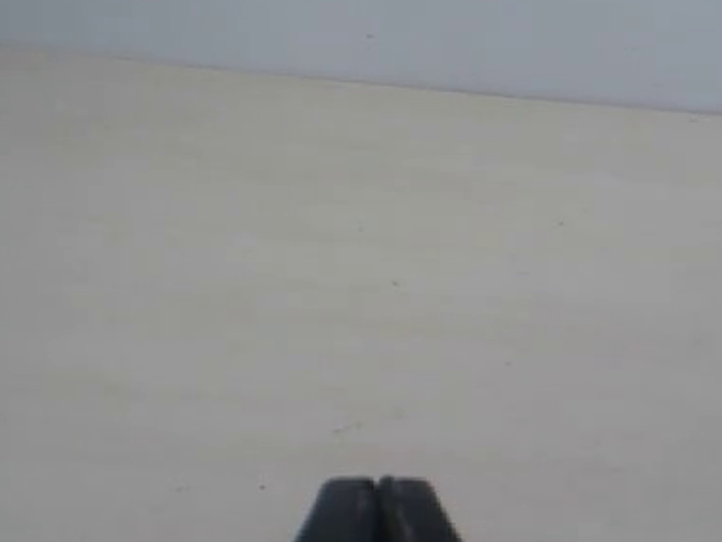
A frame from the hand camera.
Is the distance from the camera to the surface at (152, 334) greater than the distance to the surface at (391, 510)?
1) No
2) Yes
2) Yes
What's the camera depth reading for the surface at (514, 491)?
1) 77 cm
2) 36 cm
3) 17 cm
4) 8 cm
2) 36 cm
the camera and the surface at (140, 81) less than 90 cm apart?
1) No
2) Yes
2) Yes
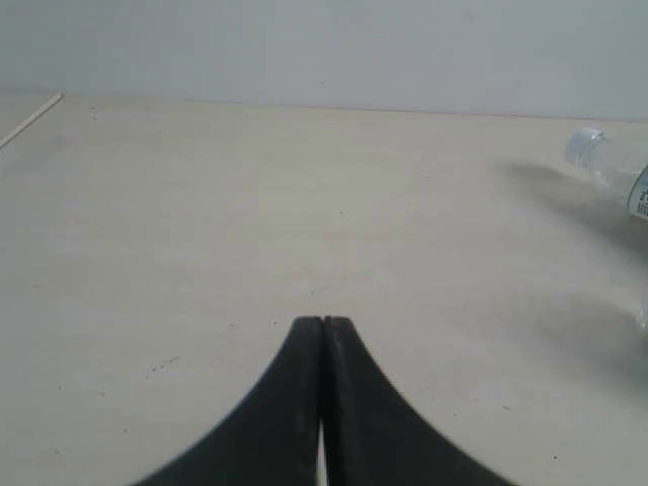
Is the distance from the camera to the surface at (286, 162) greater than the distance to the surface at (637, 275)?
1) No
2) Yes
2) Yes
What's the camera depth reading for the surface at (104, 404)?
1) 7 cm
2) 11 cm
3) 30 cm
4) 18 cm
3) 30 cm
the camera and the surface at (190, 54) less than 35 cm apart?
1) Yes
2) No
2) No
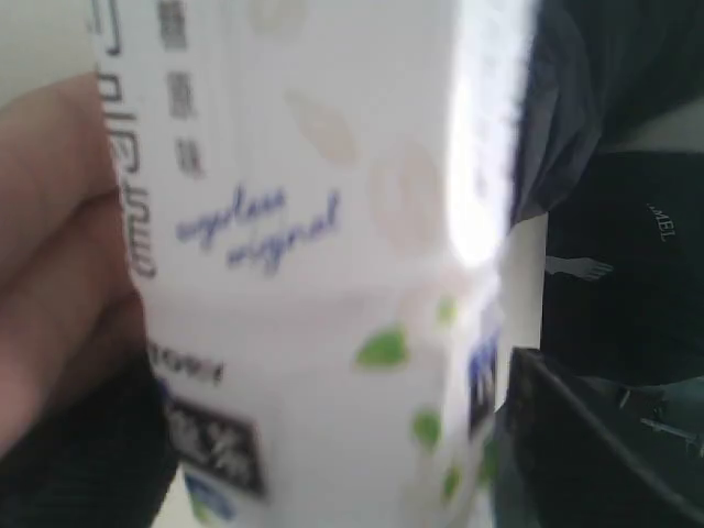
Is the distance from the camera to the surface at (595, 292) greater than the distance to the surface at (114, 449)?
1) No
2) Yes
2) Yes
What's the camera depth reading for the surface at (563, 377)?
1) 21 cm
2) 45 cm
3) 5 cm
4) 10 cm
4) 10 cm
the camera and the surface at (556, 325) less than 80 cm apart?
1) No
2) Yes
2) Yes
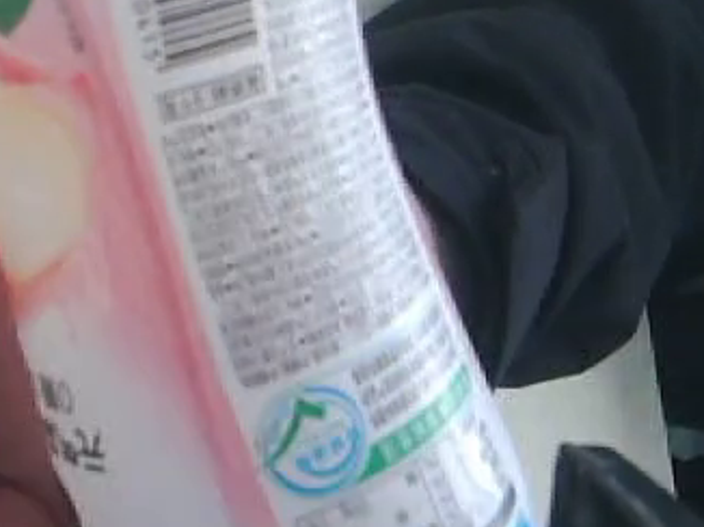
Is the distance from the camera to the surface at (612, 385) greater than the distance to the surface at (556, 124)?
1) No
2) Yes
2) Yes
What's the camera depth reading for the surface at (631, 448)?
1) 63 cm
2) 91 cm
1) 63 cm
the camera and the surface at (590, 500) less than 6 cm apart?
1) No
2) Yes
1) No
